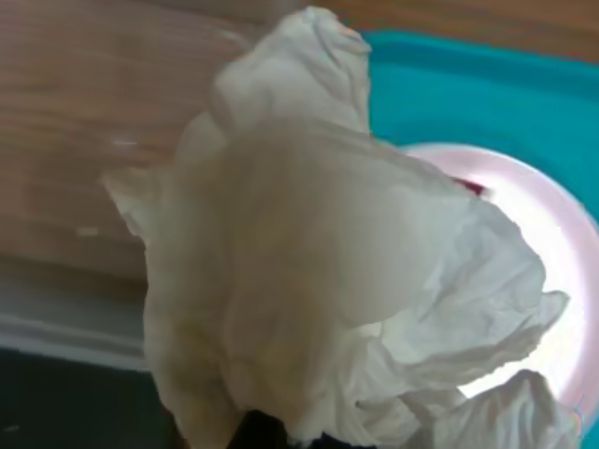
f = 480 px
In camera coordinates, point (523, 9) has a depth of 27.1 centimeters.
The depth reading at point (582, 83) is 26.1 centimeters.
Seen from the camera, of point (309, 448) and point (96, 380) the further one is point (96, 380).
